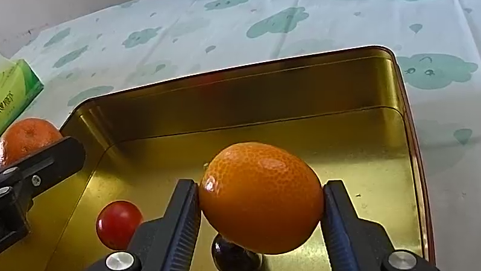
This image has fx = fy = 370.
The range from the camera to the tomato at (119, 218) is 198 millimeters.
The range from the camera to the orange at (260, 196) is 105 millimeters.
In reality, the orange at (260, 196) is 38 millimeters wide.
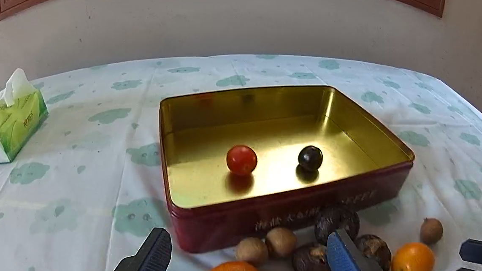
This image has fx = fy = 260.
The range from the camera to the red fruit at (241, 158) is 249 millimeters.
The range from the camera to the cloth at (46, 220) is 195 millimeters.
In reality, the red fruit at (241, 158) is 29 millimeters wide.
